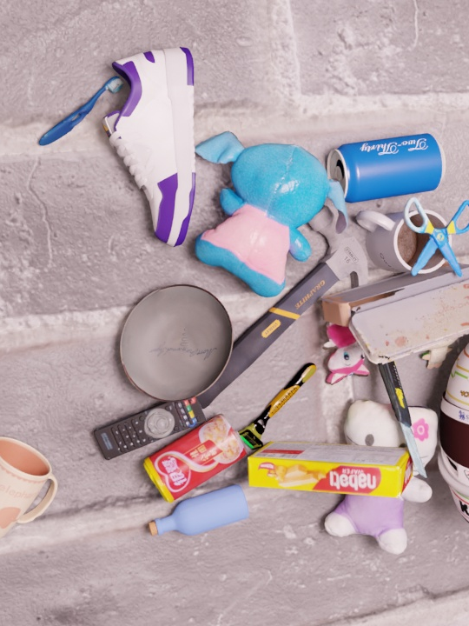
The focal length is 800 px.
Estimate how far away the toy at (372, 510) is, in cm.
110.5
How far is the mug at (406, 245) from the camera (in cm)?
108.1
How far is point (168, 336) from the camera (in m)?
1.00
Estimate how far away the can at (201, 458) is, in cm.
104.7
